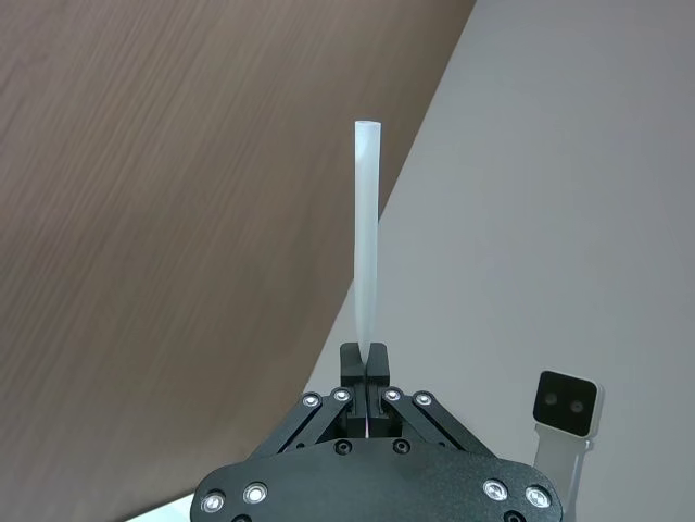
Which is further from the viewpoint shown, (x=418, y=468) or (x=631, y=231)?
(x=631, y=231)

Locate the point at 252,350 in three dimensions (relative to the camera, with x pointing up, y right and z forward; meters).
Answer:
(-0.125, -0.134, 0.610)

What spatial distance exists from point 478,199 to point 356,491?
0.763 m

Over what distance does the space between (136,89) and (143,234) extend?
119mm

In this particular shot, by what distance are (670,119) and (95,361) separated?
35.14 inches

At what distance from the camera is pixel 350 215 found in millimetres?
729

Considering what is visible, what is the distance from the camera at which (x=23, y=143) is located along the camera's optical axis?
0.262 metres

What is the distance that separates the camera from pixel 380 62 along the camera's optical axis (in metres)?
0.632

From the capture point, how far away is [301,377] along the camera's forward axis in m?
0.815

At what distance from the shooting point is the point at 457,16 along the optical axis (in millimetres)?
835

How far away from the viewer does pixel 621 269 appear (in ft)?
2.261

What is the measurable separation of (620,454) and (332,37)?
715mm

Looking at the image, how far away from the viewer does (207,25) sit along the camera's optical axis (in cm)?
34.8

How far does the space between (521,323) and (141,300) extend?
0.599 m

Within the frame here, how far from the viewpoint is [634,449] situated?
632 mm

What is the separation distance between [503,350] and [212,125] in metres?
0.590

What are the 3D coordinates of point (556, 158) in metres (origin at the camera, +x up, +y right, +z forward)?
(0.189, 0.379, 0.765)

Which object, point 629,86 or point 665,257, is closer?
point 665,257

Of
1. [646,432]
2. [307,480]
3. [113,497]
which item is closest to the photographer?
[307,480]

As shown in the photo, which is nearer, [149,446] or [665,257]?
[149,446]

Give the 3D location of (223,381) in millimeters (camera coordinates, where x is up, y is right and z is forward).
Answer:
(-158, -165, 570)

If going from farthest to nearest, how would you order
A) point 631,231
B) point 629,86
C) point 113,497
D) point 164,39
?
point 629,86 → point 631,231 → point 113,497 → point 164,39

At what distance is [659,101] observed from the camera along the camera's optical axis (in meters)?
0.717
